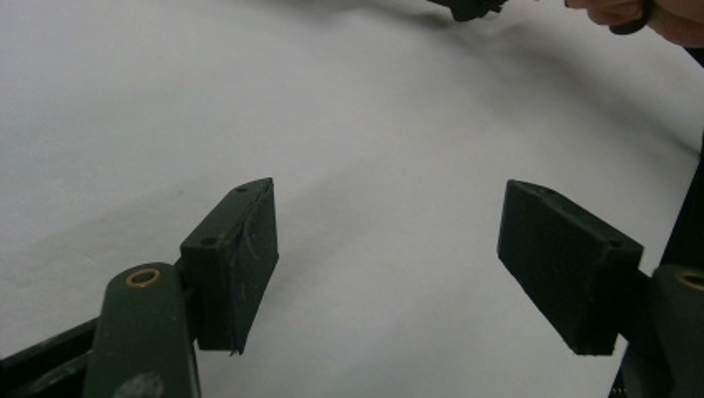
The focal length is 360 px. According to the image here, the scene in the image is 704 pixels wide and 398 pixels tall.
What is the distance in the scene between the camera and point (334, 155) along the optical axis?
17.4 cm

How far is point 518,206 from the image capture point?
0.310ft

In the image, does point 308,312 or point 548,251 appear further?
point 308,312

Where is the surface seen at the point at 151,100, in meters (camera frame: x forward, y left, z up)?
(0.149, 0.083, 0.041)

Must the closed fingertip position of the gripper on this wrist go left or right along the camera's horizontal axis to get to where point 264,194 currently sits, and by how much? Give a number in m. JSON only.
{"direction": "left", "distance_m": 0.032}

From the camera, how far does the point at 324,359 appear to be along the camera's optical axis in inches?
5.22

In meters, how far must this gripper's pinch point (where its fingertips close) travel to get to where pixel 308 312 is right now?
0.055

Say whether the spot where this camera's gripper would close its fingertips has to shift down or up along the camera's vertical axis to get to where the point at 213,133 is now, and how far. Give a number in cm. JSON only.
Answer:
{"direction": "up", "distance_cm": 3.0}

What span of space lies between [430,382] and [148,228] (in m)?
0.123

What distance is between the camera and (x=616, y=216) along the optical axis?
24.1 centimetres

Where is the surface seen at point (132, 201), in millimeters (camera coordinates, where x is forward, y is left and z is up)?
(130, 80, -1)

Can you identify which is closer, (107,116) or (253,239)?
(253,239)

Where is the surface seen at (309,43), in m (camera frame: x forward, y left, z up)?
(0.199, 0.024, 0.086)

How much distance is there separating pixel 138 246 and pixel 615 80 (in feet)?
1.313

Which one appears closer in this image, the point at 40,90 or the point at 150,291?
the point at 150,291

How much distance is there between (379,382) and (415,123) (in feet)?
0.441

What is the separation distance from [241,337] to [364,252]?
0.088m

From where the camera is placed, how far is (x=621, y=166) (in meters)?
0.272

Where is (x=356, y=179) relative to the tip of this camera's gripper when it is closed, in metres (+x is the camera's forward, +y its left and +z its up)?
(0.061, 0.008, 0.011)

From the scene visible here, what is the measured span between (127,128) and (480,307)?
17.0 cm

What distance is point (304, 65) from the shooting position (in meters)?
0.191

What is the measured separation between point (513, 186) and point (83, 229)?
0.447 ft

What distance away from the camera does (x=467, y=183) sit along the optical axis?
0.200 m

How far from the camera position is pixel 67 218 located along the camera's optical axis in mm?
120

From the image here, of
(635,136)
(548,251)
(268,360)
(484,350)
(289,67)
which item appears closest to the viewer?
(548,251)

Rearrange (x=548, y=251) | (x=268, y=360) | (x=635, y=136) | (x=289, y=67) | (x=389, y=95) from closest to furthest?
1. (x=548, y=251)
2. (x=268, y=360)
3. (x=289, y=67)
4. (x=389, y=95)
5. (x=635, y=136)

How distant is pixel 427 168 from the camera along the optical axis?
193 millimetres
